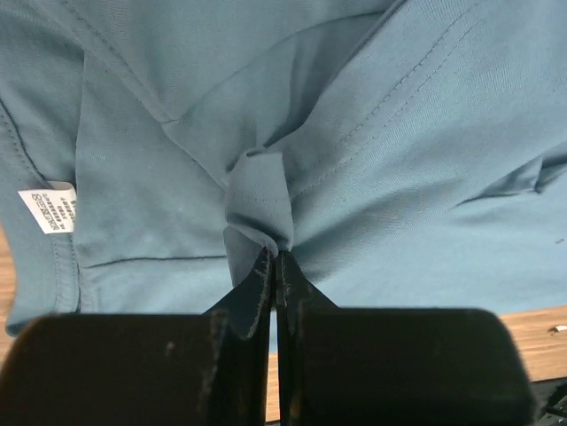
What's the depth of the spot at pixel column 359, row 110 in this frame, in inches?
The spot at pixel column 359, row 110 sits about 5.0 inches away.
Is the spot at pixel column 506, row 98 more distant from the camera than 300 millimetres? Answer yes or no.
No.
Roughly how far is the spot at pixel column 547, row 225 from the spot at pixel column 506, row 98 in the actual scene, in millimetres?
The distance is about 110 millimetres.
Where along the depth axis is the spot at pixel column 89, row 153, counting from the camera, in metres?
It's roughly 0.134 metres from the lens.
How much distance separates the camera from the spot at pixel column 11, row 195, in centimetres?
It's roughly 14.4 centimetres from the lens.
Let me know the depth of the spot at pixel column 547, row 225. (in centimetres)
About 20.0 centimetres from the camera.
